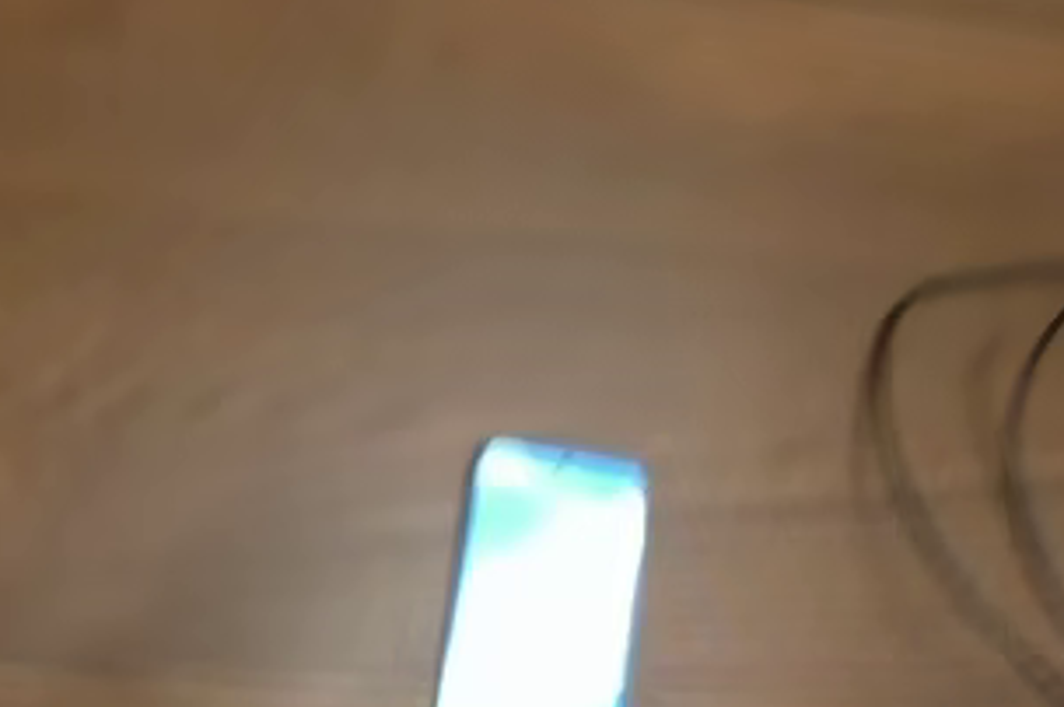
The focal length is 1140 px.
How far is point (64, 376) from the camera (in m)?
0.483
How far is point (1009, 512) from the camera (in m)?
0.528
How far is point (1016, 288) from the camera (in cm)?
56.5
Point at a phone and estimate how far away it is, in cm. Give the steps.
Position in the image: (533, 680)
Opposite edges: (451, 632), (631, 654)
Apparent span = √((631 - 451)² + (654 - 632)²) = 181 px
Real span ≈ 7.6 cm
Distance from the camera = focal length × real span / apparent span = 1140 × 7.6 / 181 = 47.9 cm
